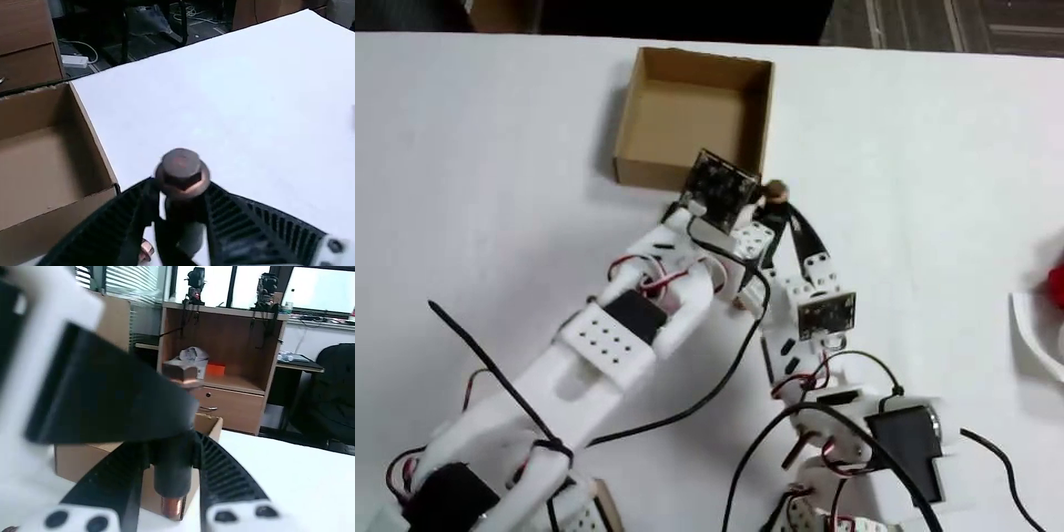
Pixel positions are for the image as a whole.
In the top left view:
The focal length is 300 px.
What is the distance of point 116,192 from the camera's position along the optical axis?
0.24 m

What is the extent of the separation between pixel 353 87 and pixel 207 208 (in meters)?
0.42

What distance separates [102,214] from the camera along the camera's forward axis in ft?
0.34

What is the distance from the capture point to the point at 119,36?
6.139ft

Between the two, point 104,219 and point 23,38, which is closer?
point 104,219

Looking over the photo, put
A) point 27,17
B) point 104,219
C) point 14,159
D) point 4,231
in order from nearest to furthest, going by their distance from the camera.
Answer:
point 104,219 < point 4,231 < point 14,159 < point 27,17

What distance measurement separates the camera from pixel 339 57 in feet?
1.64

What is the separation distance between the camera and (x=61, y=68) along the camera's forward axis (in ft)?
3.83

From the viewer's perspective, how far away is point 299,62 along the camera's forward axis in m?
0.48

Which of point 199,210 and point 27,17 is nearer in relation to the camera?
point 199,210

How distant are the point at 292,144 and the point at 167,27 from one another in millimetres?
1782

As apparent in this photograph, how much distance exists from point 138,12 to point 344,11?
1.29m

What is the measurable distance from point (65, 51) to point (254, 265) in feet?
6.00

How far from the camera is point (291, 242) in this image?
106 millimetres

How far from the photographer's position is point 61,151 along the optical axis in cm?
32.1

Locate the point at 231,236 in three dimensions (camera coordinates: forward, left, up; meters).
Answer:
(0.094, -0.017, -0.032)

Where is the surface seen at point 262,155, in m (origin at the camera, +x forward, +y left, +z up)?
(0.338, -0.095, -0.025)
